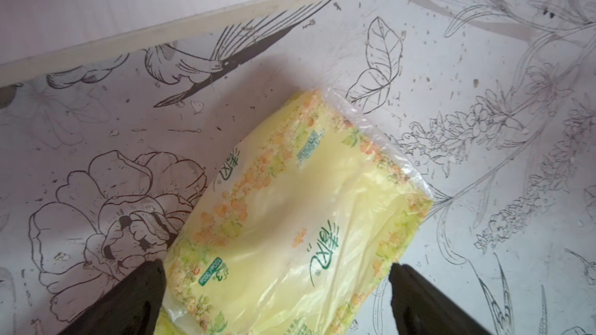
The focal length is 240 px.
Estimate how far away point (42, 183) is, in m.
0.130
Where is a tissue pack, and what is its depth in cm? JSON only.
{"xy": [299, 219], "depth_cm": 12.2}
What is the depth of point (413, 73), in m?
0.171
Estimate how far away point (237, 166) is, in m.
0.124
